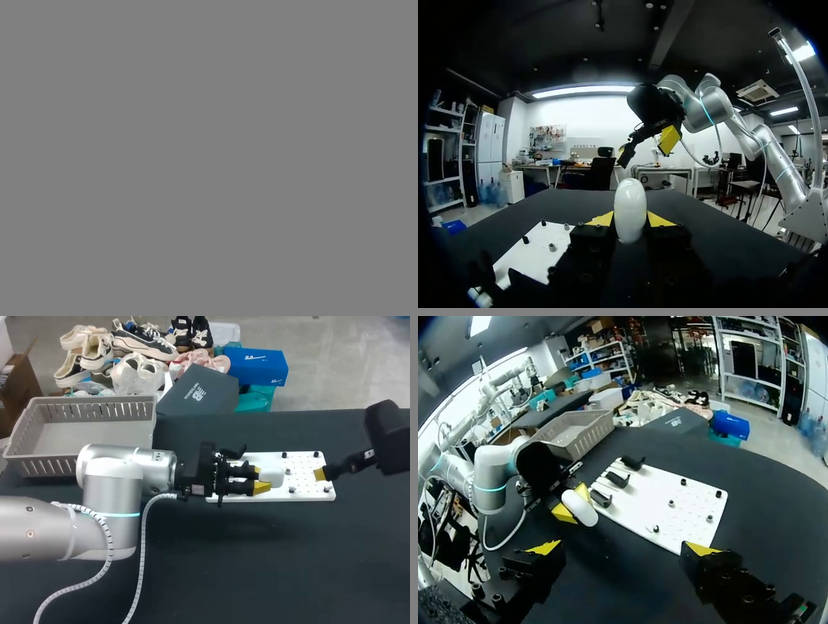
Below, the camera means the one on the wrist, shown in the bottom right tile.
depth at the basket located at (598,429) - 54.5cm.
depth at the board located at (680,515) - 27.1cm.
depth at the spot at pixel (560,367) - 401.3cm.
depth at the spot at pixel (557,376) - 344.2cm.
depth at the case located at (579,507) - 18.0cm.
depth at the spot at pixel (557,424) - 73.6cm.
